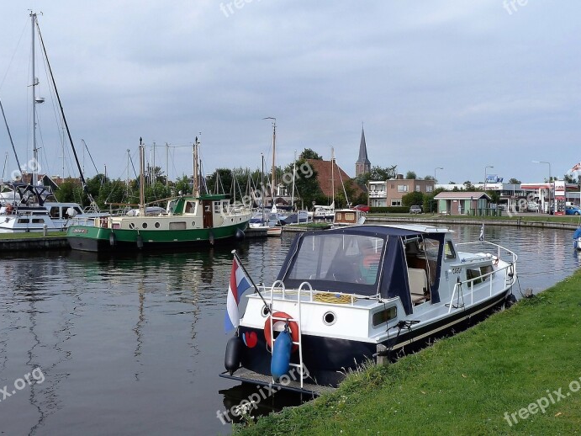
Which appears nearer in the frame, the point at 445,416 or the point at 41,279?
the point at 445,416

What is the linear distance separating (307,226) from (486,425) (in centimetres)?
5915

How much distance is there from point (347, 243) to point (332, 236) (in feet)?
1.30

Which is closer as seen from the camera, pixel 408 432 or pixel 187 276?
pixel 408 432

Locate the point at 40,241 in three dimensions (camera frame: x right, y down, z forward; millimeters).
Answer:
(-17537, 1685, 42335)

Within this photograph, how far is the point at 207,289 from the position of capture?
1000 inches

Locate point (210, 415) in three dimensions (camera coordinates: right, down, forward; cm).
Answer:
(-142, 352, 1077)

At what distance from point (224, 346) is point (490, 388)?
817 centimetres

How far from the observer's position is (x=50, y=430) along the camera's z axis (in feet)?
33.4

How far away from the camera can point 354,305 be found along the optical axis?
35.1 feet

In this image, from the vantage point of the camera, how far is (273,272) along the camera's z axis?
1247 inches

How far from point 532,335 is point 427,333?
2060 millimetres

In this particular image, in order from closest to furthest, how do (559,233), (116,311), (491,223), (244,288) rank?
1. (244,288)
2. (116,311)
3. (559,233)
4. (491,223)

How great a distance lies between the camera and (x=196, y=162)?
185 ft

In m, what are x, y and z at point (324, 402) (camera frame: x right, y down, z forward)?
(0.50, 2.67, 8.75)

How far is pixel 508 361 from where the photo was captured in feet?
33.4

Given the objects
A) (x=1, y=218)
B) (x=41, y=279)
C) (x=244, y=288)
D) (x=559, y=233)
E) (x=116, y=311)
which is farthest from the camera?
(x=559, y=233)

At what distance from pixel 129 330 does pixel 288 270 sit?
22.8ft

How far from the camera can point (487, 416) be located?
25.3ft

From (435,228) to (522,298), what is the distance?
16.4 ft

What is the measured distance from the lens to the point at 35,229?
48438mm

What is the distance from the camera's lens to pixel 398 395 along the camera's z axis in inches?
343

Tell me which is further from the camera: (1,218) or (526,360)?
(1,218)
